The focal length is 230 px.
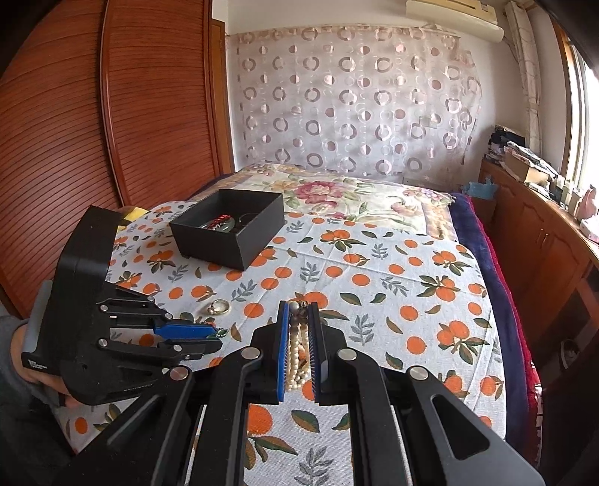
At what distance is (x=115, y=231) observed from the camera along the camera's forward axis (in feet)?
0.324

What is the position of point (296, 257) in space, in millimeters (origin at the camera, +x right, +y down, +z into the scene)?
(-3, 7, 307)

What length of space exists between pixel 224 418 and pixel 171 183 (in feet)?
4.139

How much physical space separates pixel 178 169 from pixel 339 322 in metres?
1.213

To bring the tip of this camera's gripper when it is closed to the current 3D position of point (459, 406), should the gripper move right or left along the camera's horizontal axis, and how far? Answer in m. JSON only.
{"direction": "right", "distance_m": 0.049}

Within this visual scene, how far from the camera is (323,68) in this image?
1534mm

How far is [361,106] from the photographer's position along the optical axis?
5.420 ft

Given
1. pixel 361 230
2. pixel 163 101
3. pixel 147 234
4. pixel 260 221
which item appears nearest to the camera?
pixel 260 221

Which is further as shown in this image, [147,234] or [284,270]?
[147,234]

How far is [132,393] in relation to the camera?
0.311 feet

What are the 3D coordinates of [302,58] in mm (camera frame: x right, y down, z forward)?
(34, -1733, 1522)

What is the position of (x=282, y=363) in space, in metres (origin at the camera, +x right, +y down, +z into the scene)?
(-0.006, 0.040, 0.077)

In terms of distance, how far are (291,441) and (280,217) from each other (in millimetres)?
299

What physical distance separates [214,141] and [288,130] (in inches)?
37.78

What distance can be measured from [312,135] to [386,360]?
2.128 m

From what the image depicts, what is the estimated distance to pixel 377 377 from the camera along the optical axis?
0.211 feet

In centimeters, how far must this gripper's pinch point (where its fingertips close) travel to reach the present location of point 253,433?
10.7

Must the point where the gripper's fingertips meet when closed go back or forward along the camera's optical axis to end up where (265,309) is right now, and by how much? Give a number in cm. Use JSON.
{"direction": "forward", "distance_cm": 10.8}

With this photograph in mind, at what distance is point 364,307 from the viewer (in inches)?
9.20

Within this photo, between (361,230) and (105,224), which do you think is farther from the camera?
(361,230)

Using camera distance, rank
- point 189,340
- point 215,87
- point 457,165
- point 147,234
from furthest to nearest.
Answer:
point 457,165
point 215,87
point 147,234
point 189,340

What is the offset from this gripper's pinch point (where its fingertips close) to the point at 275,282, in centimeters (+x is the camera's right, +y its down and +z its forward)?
(-2.8, -0.1, 14.0)

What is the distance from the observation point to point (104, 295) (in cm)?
14.6

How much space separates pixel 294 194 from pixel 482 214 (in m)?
1.421

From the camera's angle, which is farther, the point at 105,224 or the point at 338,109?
the point at 338,109

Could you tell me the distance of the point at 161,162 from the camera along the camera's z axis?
37.16 inches

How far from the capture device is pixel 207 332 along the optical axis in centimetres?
19.7
